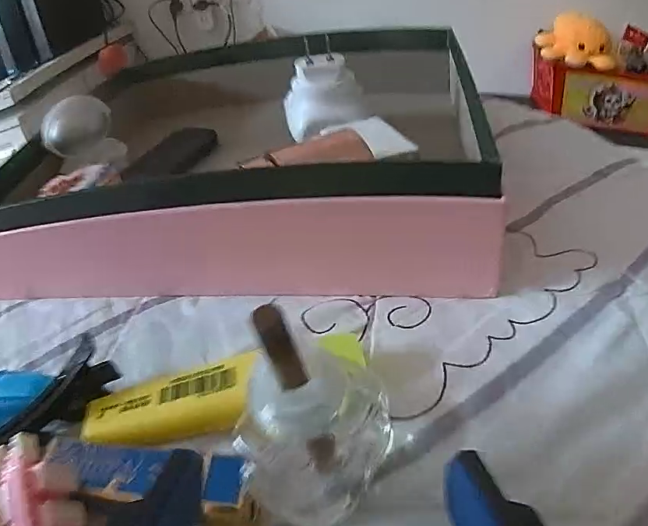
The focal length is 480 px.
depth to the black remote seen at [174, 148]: 31.3 cm.
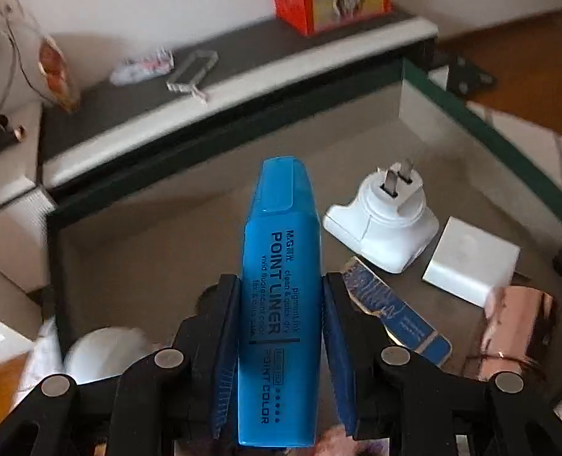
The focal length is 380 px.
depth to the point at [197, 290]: 23.0 cm.
